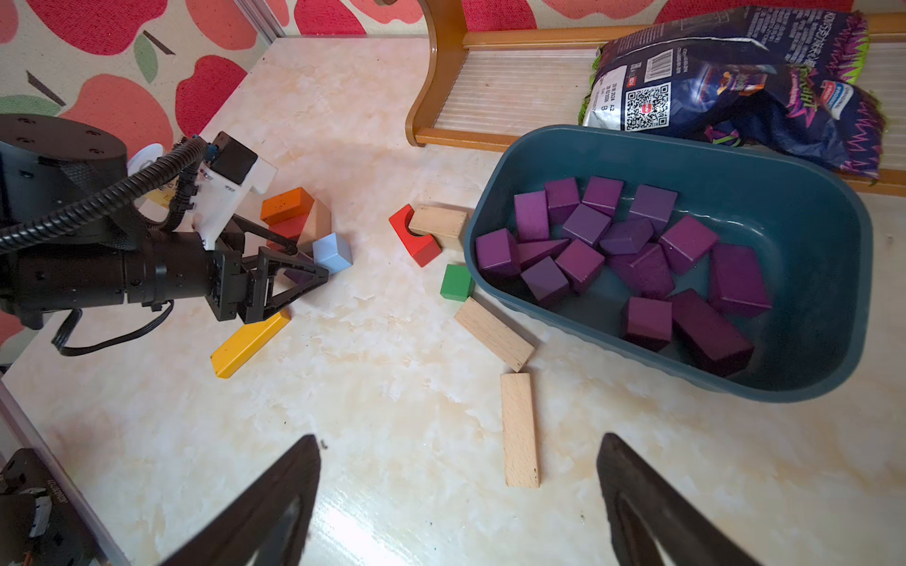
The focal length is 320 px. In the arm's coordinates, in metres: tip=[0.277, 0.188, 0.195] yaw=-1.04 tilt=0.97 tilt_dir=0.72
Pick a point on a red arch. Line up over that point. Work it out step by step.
Red arch: pixel (414, 240)
Going straight down, the gripper lands at: (515, 451)
Error right in the image ≈ -0.087 m
Error up in the image ≈ 0.179 m
Image right, in the arm's axes = (cos(yaw), sin(yaw)) = (cos(-1.04), sin(-1.04)) = (0.506, -0.862)
Image up, in the arm's axes = (-sin(yaw), cos(yaw)) = (0.862, 0.506)
Move = error right · image right + error up · image up = -0.087 · (0.506, -0.862) + 0.179 · (0.862, 0.506) = (0.110, 0.166) m
Target = tip + move = (0.277, 0.188) + (0.110, 0.166) = (0.387, 0.354) m
Length of the move = √(0.110² + 0.166²) = 0.199 m
Lined up before moving (within 0.02 m)? 0.199 ≥ 0.02, so no
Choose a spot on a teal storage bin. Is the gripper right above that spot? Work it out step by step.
Teal storage bin: pixel (823, 293)
Going straight down, the gripper lands at: (515, 451)
Error right in the image ≈ 0.207 m
Error up in the image ≈ 0.085 m
Image right, in the arm's axes = (cos(yaw), sin(yaw)) = (cos(-1.04), sin(-1.04)) = (0.506, -0.862)
Image up, in the arm's axes = (-sin(yaw), cos(yaw)) = (0.862, 0.506)
Move = error right · image right + error up · image up = 0.207 · (0.506, -0.862) + 0.085 · (0.862, 0.506) = (0.178, -0.135) m
Target = tip + move = (0.277, 0.188) + (0.178, -0.135) = (0.455, 0.053) m
Length of the move = √(0.178² + (-0.135)²) = 0.223 m
Lined up (within 0.02 m)? 0.223 ≥ 0.02, so no
